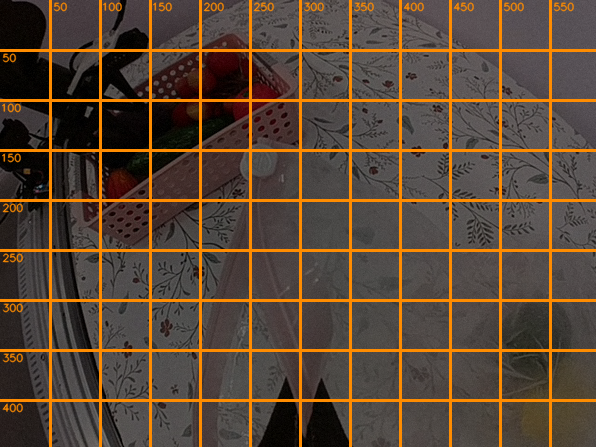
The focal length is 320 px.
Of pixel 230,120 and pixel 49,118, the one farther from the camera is pixel 49,118.
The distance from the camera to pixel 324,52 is 0.468 meters.
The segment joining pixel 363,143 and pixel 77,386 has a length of 0.477 meters.
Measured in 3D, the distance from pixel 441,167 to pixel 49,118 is 0.892 meters.
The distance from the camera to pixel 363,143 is 0.369 meters.
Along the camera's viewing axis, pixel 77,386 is 0.300 meters out.
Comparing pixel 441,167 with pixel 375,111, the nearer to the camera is pixel 441,167.
